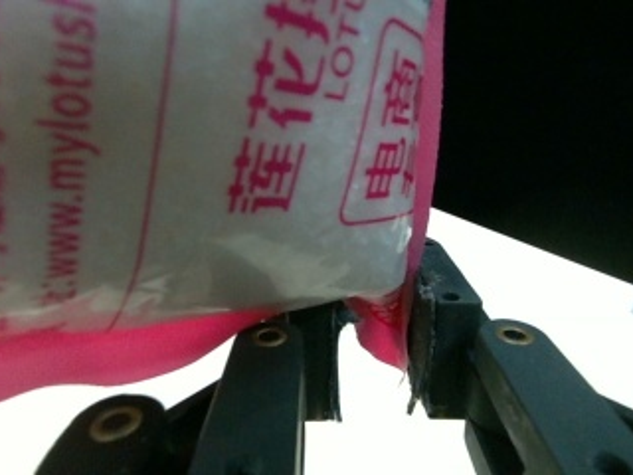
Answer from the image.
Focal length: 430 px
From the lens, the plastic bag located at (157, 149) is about 0.049 meters away.
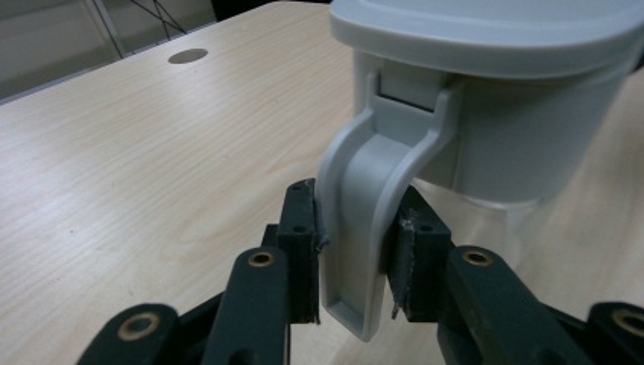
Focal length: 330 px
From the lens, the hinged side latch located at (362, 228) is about 0.089 meters away.
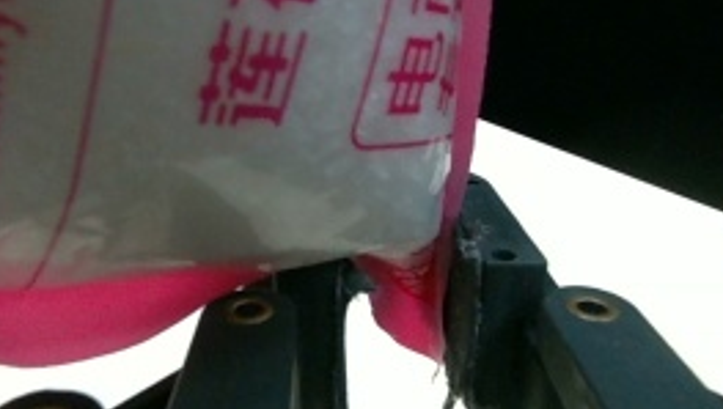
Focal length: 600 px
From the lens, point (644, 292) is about 0.222 meters away.
